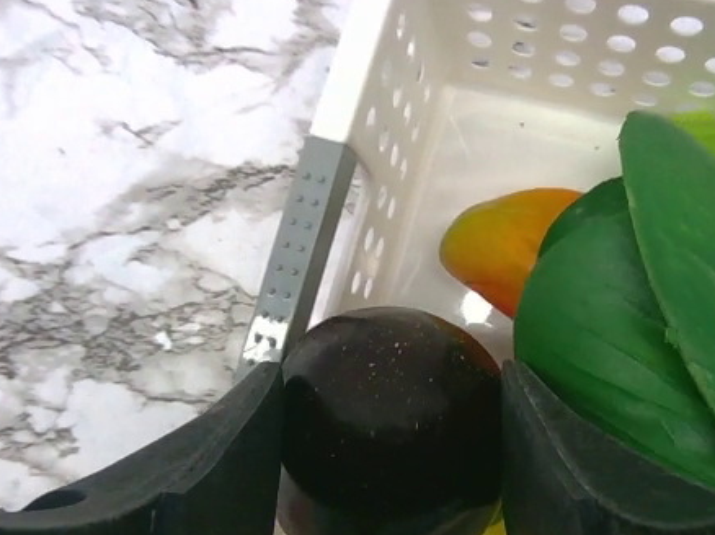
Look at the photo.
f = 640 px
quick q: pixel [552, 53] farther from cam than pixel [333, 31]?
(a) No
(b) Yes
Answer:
a
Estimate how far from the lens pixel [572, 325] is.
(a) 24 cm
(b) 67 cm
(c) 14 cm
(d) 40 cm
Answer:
c
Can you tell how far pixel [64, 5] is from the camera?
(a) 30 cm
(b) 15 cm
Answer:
a
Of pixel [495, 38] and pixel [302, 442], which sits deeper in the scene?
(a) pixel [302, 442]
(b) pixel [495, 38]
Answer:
b
